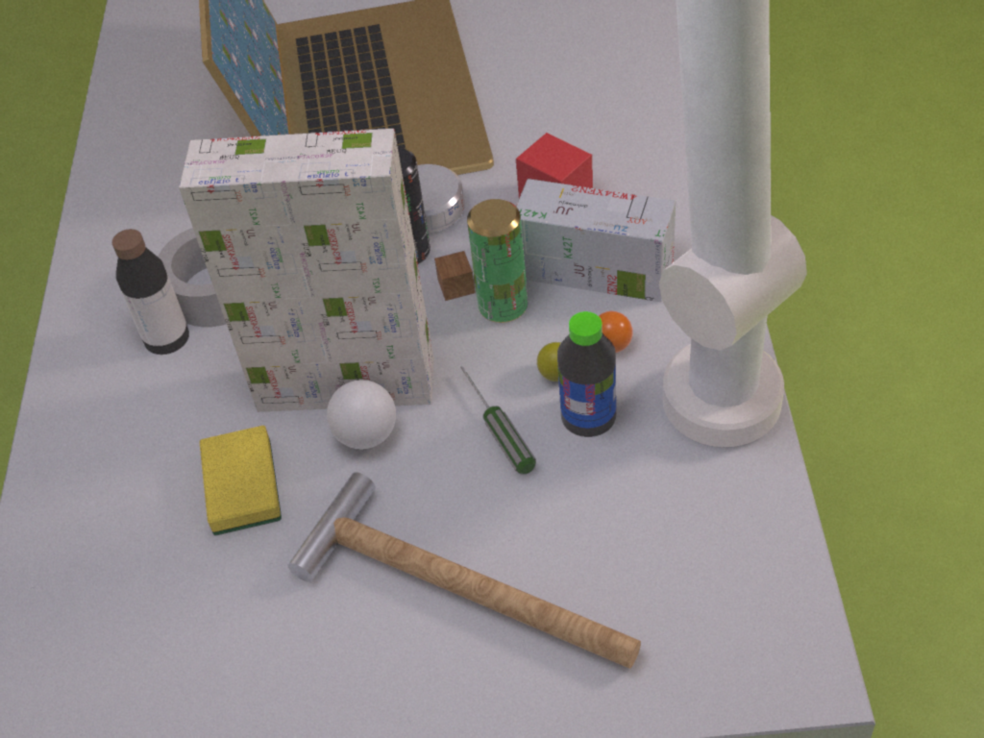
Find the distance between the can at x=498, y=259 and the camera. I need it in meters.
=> Approximately 1.30 m.
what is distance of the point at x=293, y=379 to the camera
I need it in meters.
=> 1.28 m from the camera.
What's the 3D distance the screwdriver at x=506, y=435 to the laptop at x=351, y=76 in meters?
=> It's about 0.61 m.
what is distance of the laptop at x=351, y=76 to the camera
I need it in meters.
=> 1.64 m.
